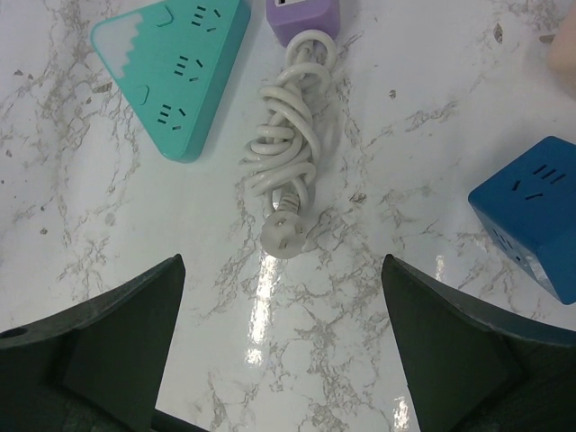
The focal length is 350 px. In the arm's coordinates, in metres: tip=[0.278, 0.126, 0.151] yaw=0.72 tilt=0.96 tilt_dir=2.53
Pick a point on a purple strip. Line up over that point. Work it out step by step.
Purple strip: at (303, 13)
Going straight down, the gripper lands at: (338, 251)
Offset right in the image ~ -0.015 m
Offset up in the image ~ 0.171 m
Image right, in the arm's axes = (cos(yaw), sin(yaw)) = (cos(0.72), sin(0.72)) = (0.752, 0.659)
Image up, in the arm's axes = (-sin(yaw), cos(yaw)) = (-0.659, 0.752)
Move = offset right * image right + offset up * image up = -0.015 * (0.752, 0.659) + 0.171 * (-0.659, 0.752) = (-0.124, 0.119) m
New position = tip + move = (0.278, 0.126) + (-0.124, 0.119) = (0.154, 0.245) m
Distance to move = sqrt((-0.124)**2 + 0.119**2) = 0.172 m
Lined up before moving (within 0.02 m)? 0.172 >= 0.02, so no
